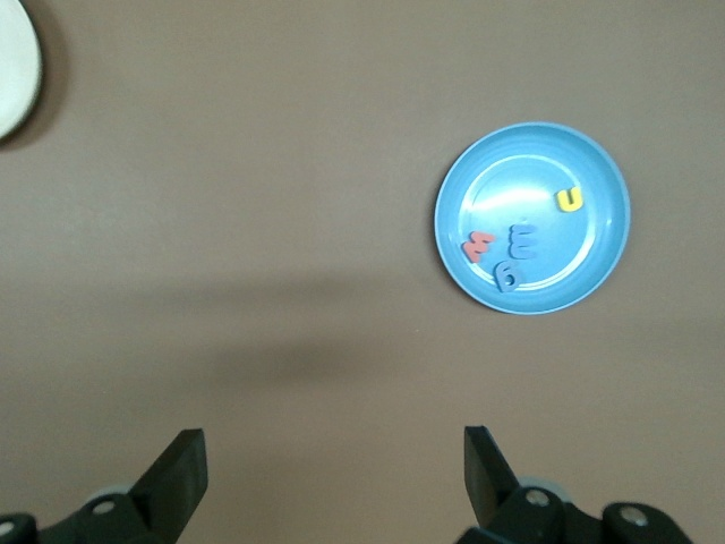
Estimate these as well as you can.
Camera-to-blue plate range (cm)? 46.9 cm.
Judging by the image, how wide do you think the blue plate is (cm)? 19.6 cm.
